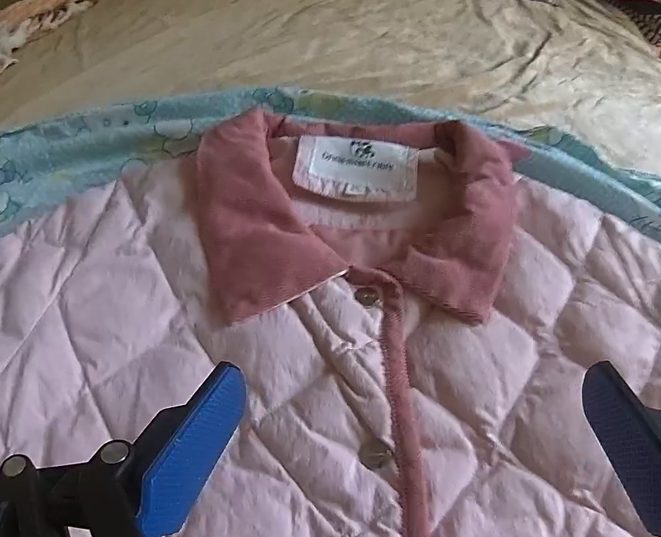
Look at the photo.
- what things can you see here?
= a pink quilted jacket with a darker pink collar, a light blue patterned cloth under it, a beige sheet behind, and the gripper's blue fingers.
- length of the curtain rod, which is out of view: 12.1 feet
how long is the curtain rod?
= 12.1 feet
- 40 centimeters — is the pink quilted jacket @ (291, 430) closer than that to the camera?
= yes
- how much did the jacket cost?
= i can't tell what the jacket cost from a photo.
- point (619, 143) or point (641, 22) nearer to camera
= point (619, 143)
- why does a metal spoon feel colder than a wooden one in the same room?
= metal conducts heat away from your hand faster than wood does.
- Depth to point (92, 343), please. Answer in cm.
= 21.2
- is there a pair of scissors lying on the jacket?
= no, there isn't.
- How far into the scene is point (325, 152), counting from the camera? Answer in cm.
= 29.5
